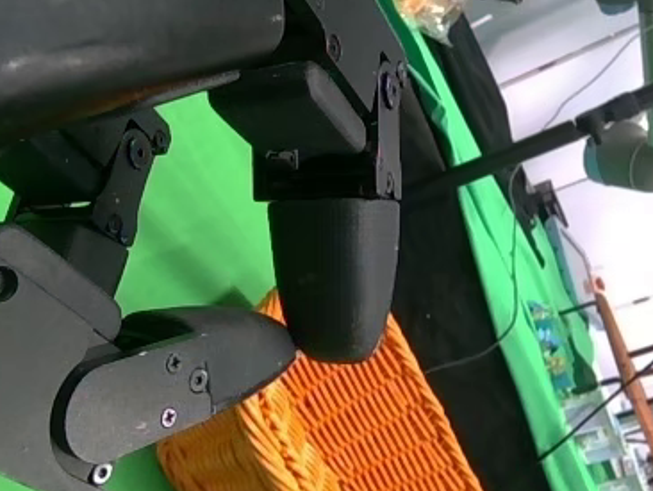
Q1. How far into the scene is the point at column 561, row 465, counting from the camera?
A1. It's about 99.3 cm away.

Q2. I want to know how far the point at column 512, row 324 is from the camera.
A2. It's about 95.3 cm away.

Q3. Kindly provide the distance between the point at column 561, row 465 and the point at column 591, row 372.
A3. Close to 42.8 cm.

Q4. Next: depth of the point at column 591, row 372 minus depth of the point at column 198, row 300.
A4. 95.2 cm farther.

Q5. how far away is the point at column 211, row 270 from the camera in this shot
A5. Close to 44.8 cm.

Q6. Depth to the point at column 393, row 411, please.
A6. Somewhere near 47.2 cm.

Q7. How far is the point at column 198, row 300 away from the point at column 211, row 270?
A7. Around 3.0 cm, point to point.

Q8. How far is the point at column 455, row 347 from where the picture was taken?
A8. Roughly 96.3 cm from the viewpoint.

